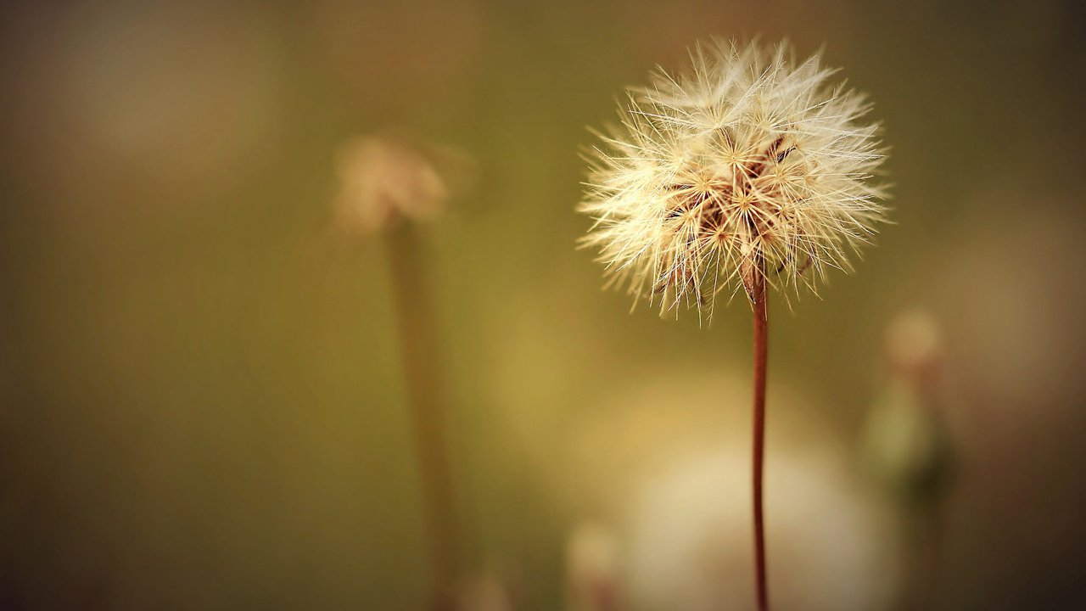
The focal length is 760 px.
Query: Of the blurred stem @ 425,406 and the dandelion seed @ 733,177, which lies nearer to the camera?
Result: the dandelion seed
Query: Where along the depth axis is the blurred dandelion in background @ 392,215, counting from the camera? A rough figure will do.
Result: 12 cm
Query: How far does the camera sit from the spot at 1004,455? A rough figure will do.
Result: 12 cm
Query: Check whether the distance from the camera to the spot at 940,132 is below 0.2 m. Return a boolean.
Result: true
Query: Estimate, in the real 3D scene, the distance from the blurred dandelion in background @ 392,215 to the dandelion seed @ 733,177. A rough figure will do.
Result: 6 cm
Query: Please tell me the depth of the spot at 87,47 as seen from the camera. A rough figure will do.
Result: 12 cm
